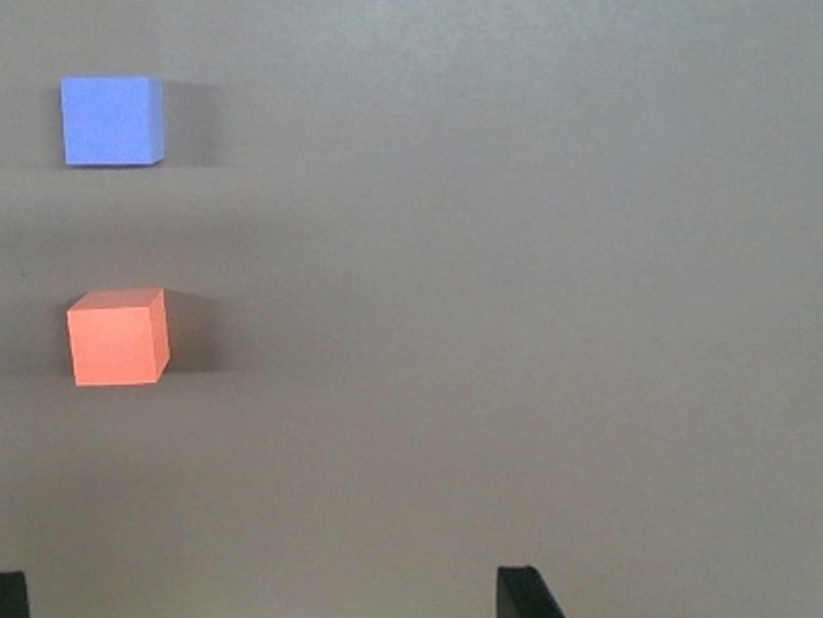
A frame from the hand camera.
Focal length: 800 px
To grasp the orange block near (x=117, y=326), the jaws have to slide left.
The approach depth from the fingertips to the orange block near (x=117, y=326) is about 43 cm.
